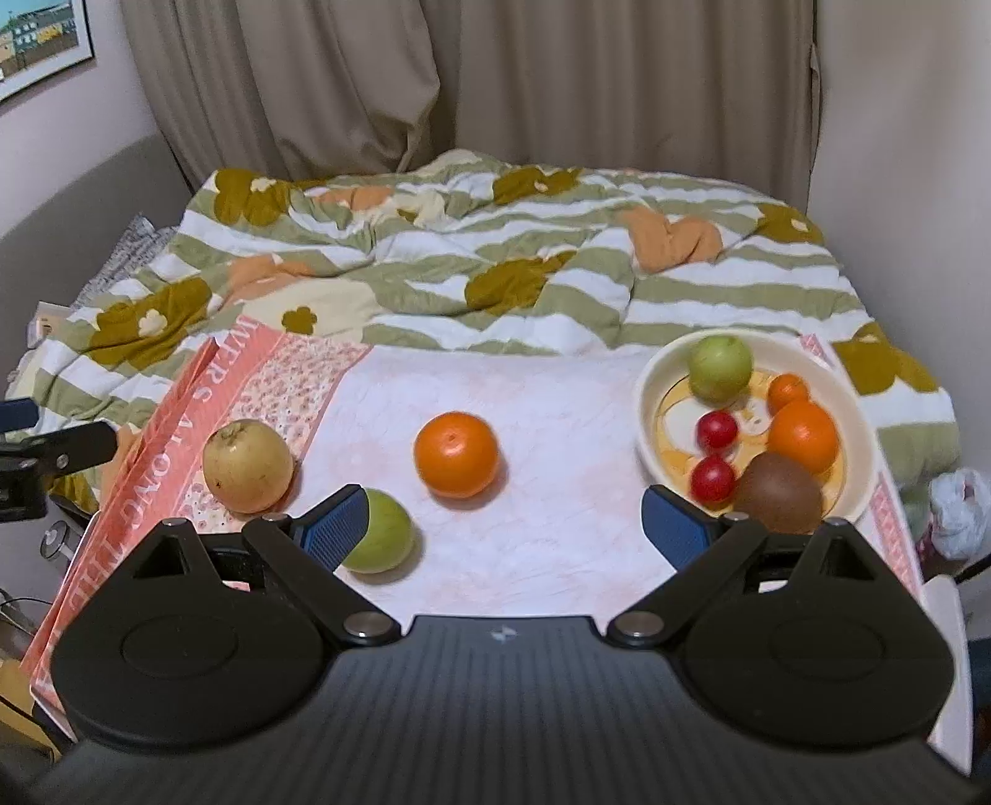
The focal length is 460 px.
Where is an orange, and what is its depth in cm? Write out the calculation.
Location: (456, 455)
Edges: (446, 412), (468, 499)
Span in pixels = sqrt((468 - 446)^2 + (499 - 412)^2) = 90 px
True span: about 5.9 cm
Depth = focal length * true span / span in pixels = 460 * 5.9 / 90 = 30.2 cm
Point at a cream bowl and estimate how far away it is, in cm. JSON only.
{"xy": [651, 396], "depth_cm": 33.5}
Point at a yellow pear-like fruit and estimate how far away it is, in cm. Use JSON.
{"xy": [247, 465], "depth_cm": 28.5}
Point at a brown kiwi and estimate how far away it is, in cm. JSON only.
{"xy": [778, 491], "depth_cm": 24.1}
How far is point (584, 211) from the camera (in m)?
0.979
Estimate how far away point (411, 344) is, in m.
0.724
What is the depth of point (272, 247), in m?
0.937
